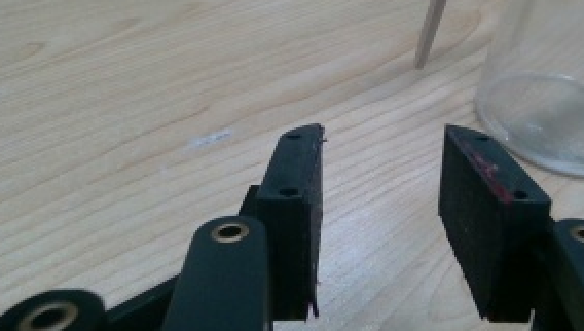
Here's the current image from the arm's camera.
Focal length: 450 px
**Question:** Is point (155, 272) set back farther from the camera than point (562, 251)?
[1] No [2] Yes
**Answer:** 2

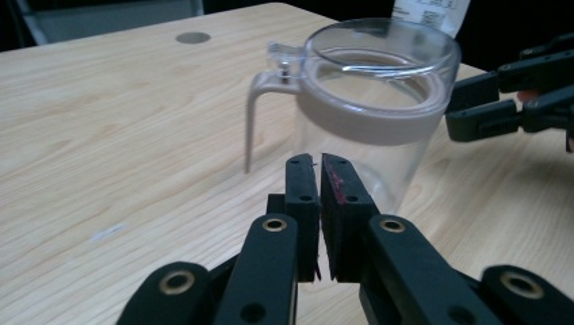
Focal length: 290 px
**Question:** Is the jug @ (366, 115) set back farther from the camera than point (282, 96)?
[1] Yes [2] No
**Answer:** 2

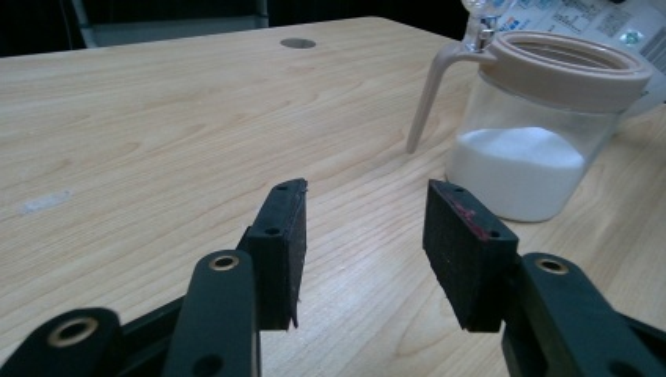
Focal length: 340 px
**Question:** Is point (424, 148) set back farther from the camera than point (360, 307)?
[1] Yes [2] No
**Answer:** 1

